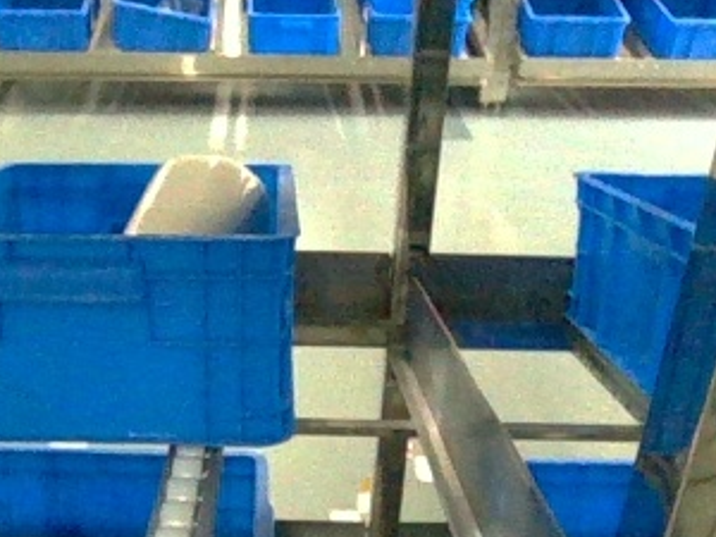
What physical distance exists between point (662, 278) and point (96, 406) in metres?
0.503

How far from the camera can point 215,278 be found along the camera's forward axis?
0.686 metres

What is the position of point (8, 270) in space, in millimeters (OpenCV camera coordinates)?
(-249, 1, 670)

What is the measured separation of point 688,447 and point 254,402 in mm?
438

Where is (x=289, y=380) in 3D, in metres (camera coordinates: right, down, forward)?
(-0.053, 0.086, 0.734)

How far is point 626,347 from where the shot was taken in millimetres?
958

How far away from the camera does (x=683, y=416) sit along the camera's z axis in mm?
326

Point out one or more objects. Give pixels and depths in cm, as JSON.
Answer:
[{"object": "roller shelf", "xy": [82, 330], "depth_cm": 68.9}]

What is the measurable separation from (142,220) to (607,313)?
483mm

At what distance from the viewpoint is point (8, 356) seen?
69.0cm

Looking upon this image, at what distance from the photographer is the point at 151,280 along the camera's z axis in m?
0.682

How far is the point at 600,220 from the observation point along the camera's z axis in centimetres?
104.5

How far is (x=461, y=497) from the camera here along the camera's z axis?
0.745 metres

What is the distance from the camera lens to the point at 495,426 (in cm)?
68.6
